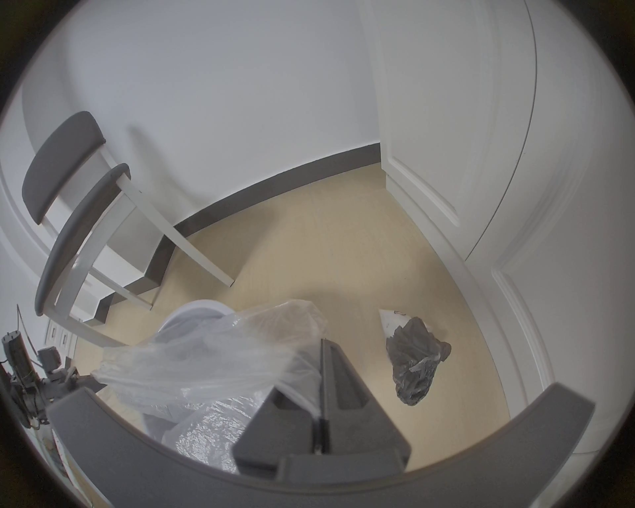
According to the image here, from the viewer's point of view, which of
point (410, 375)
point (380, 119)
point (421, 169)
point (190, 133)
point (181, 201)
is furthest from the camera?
point (181, 201)

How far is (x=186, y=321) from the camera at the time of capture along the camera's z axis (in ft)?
0.594

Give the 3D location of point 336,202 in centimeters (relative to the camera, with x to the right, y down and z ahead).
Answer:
(6.9, -18.8, 60.1)

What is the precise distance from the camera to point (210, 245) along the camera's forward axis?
673 mm

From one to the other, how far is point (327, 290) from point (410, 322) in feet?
0.780

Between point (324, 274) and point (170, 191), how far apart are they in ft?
2.544

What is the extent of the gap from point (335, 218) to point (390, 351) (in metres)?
0.423

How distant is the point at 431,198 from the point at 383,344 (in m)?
0.320

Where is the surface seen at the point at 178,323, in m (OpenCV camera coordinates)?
(-0.182, 0.089, 0.176)

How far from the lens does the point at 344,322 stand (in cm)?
35.8

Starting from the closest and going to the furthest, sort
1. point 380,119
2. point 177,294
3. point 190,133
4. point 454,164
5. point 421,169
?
point 454,164, point 421,169, point 380,119, point 190,133, point 177,294

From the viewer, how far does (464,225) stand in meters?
0.240

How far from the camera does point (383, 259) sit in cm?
42.1

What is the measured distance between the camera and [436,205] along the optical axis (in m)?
0.304

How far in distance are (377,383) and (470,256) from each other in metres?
0.293

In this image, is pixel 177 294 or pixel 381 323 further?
pixel 177 294

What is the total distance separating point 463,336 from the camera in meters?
0.264

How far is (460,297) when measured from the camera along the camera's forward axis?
1.012ft

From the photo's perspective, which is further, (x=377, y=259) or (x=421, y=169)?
(x=377, y=259)

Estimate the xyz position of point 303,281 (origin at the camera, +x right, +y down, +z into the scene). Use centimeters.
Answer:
(-3.6, 7.1, 44.7)

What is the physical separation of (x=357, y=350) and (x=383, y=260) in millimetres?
226

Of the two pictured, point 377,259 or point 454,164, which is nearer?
point 454,164

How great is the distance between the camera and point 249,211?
729 mm
